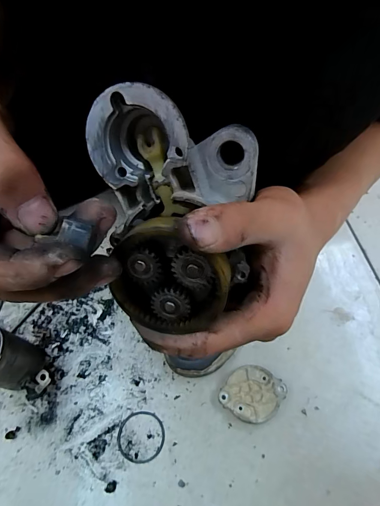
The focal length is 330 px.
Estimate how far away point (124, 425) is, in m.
0.394
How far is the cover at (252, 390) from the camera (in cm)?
40.6
